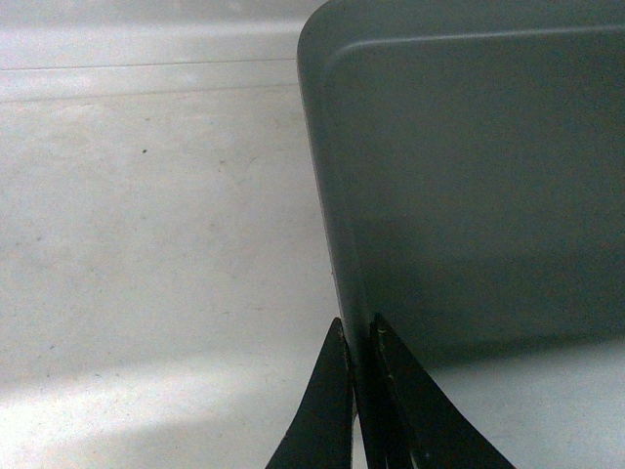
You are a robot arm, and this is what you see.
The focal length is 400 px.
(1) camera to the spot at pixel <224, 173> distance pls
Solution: The camera is 9.9in from the spot at pixel <224, 173>.
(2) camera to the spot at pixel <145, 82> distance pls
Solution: The camera is 11.2in from the spot at pixel <145, 82>.
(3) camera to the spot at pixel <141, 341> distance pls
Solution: The camera is 7.2in from the spot at pixel <141, 341>.
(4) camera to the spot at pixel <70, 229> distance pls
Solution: The camera is 8.7in from the spot at pixel <70, 229>.
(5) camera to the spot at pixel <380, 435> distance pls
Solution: The camera is 3.4in from the spot at pixel <380, 435>.
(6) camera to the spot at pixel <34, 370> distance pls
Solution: The camera is 6.8in from the spot at pixel <34, 370>.
